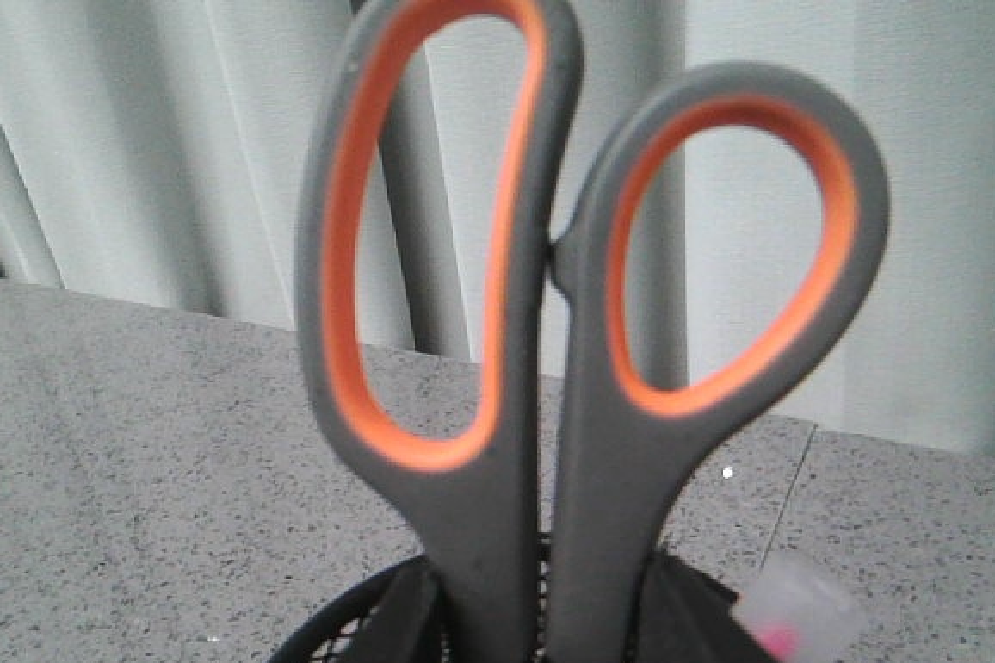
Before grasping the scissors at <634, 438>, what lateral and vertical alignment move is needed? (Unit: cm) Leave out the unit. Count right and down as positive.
(+1.0, -3.2)
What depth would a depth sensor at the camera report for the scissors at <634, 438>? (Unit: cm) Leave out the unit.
9.8
